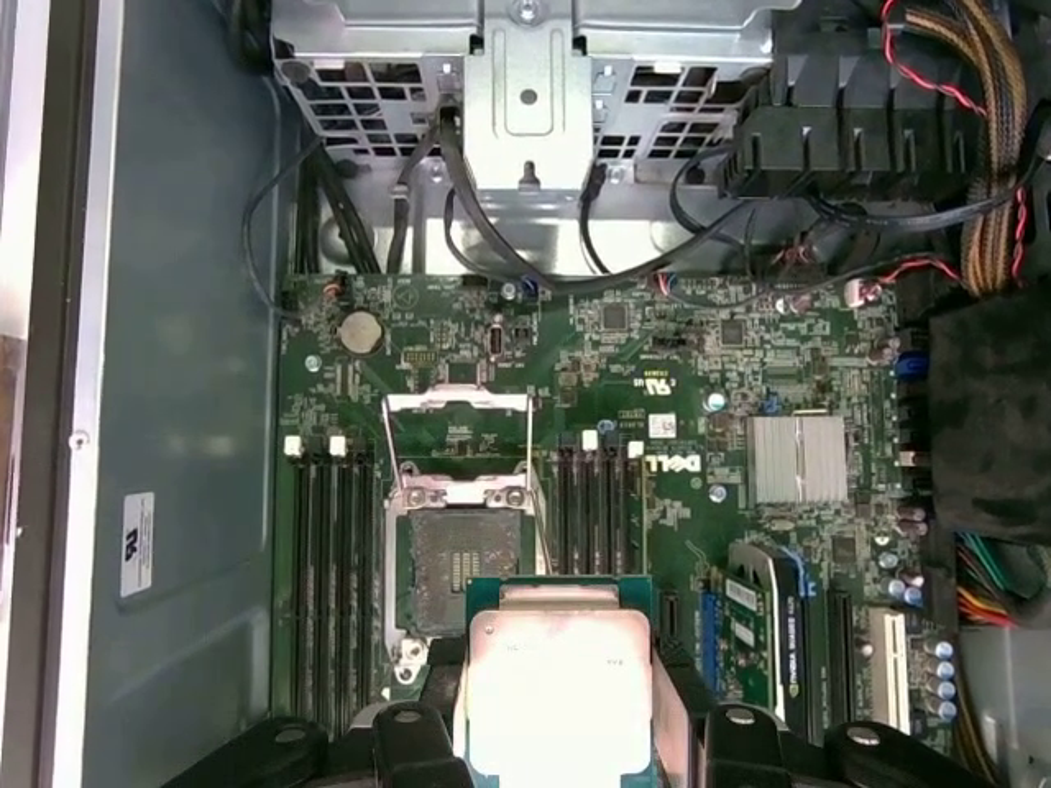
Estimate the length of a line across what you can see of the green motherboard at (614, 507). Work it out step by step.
Physical size ≈ 30.0 cm
Endpoints: (275, 497), (899, 516)
Apparent size = √((899 − 275)² + (516 − 497)²) = 624 px
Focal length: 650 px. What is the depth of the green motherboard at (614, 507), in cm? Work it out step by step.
Depth = focal length × physical size / apparent size = 650 × 30.0 / 624 = 31.2 cm
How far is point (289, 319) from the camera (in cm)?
31.4
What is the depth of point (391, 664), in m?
0.303
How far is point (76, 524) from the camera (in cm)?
16.0
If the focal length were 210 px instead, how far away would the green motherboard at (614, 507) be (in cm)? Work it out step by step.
Depth = focal length × physical size / apparent size = 210 × 30.0 / 624 = 10.1 cm
